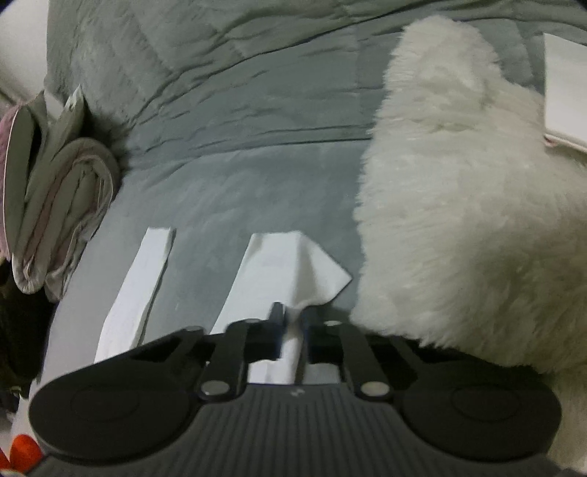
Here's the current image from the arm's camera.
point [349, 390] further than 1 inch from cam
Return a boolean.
True

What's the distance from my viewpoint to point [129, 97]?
16.9 inches.

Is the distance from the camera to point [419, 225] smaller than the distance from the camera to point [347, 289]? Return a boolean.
True

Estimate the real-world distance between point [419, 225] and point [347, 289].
3.4 inches.

